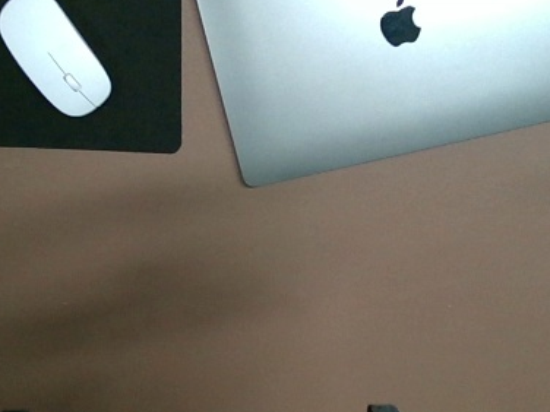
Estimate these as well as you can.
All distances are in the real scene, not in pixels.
<question>Distance between the point at (x=5, y=244) and the point at (x=78, y=271) please
Use a full sentence.</question>
<answer>A string stretched from the point at (x=5, y=244) to the point at (x=78, y=271) would measure 2.9 inches.</answer>
<question>Distance between the point at (x=8, y=341) and the point at (x=56, y=76) please
Use a full sentence.</question>
<answer>A string stretched from the point at (x=8, y=341) to the point at (x=56, y=76) would measure 10.8 inches.</answer>
<question>Distance between the point at (x=44, y=27) and the point at (x=2, y=355) please
Use a full sentence.</question>
<answer>A string stretched from the point at (x=44, y=27) to the point at (x=2, y=355) would measure 13.0 inches.</answer>
<question>Which is closer: the point at (x=56, y=76), the point at (x=8, y=341)? Use a full sentence.</question>
<answer>Comparing the point at (x=56, y=76) with the point at (x=8, y=341), the nearer to the camera is the point at (x=56, y=76).</answer>
<question>What's the range from the camera to the point at (x=2, y=355)? Use a full sentence.</question>
<answer>The point at (x=2, y=355) has a depth from the camera of 21.9 inches.</answer>
<question>For this photo, is the point at (x=5, y=244) or the point at (x=44, y=27) closer to the camera? Use a full sentence.</question>
<answer>Of the point at (x=5, y=244) and the point at (x=44, y=27), the one in front from the camera's view is the point at (x=44, y=27).</answer>
<question>Report the depth value at the point at (x=78, y=271). Use a full sentence.</question>
<answer>From where the picture was taken, the point at (x=78, y=271) is about 20.9 inches away.</answer>
